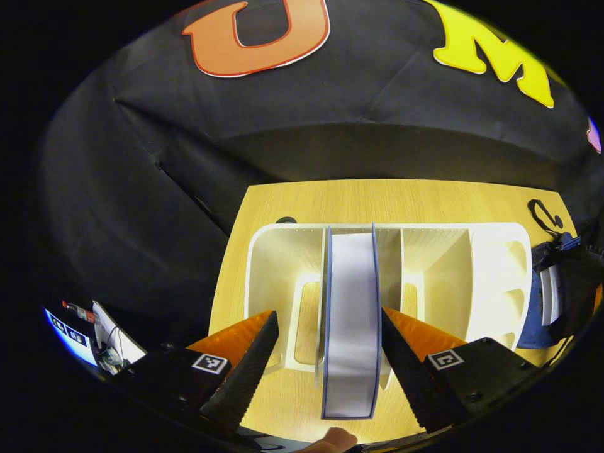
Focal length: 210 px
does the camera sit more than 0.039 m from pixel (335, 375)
yep
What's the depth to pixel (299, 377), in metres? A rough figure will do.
Close to 0.27 m.
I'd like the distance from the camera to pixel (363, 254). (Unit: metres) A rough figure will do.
About 0.14 m.
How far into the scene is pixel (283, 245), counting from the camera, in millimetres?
266 mm.
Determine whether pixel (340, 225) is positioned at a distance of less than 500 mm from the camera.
yep
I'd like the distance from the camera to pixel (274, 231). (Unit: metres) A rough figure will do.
Pixel (274, 231) sits about 0.24 m away.
